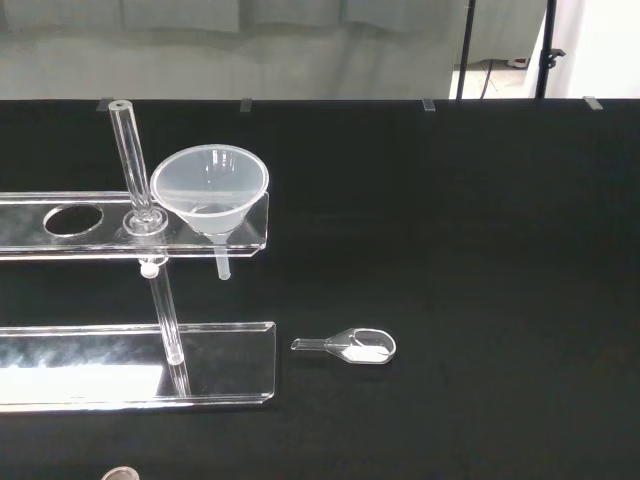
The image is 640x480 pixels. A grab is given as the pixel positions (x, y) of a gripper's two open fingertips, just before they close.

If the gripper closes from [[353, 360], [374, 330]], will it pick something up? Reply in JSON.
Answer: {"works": true}

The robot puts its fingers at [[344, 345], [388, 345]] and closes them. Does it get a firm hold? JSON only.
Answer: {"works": false, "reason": "too_narrow"}

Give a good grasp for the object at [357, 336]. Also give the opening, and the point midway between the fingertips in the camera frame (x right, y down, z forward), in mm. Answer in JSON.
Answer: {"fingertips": [[348, 367], [357, 323]], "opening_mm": 60, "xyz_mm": [32, 107, 632]}

